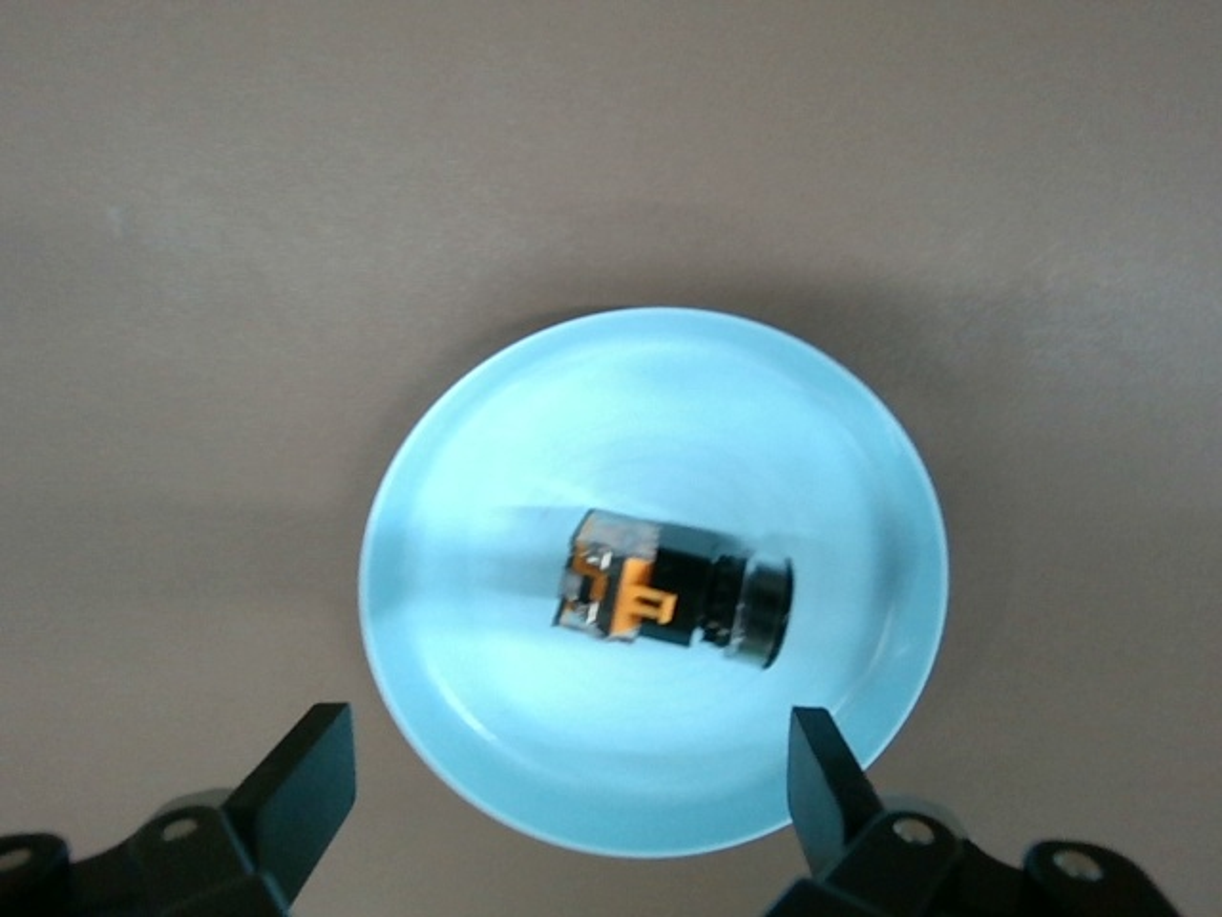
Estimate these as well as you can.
Let me know the depth of the light blue plate. Use a full sentence. Answer: The distance from the camera to the light blue plate is 23.5 centimetres.
What does the light blue plate measure across? Use a full sentence. Answer: The width across the light blue plate works out to 18.5 centimetres.
